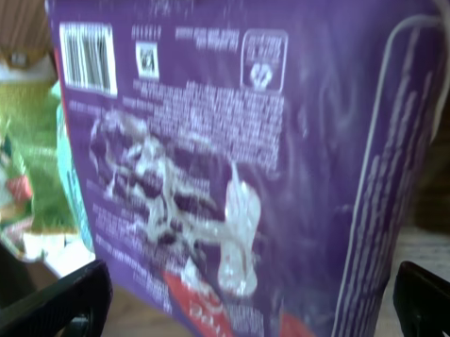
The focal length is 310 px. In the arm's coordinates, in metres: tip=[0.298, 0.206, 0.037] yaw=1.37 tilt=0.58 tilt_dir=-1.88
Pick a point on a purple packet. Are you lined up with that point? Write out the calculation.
Purple packet: at (255, 105)
Spot straight below the gripper: (250, 277)
Error right in the image ≈ 0.006 m
Error up in the image ≈ 0.055 m
Image right, in the arm's axes = (cos(yaw), sin(yaw)) = (cos(1.37), sin(1.37)) = (0.199, 0.980)
Image up, in the arm's axes = (-sin(yaw), cos(yaw)) = (-0.980, 0.199)
Move = error right * image right + error up * image up = 0.006 * (0.199, 0.980) + 0.055 * (-0.980, 0.199) = (-0.053, 0.017) m
Goal = tip + move = (0.298, 0.206) + (-0.053, 0.017) = (0.245, 0.223) m
Length of the move = sqrt((-0.053)^2 + 0.017^2) = 0.056 m
Lined up (within 0.02 m)? 0.056 >= 0.02, so no
